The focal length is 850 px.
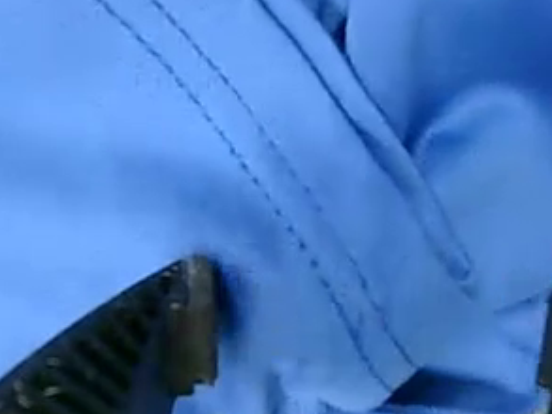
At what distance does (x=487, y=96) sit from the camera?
0.457 ft

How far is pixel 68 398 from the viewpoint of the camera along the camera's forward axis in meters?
0.10

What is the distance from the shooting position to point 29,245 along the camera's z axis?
0.14 metres

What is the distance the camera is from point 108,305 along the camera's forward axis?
0.389 ft

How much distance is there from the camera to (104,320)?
115 mm
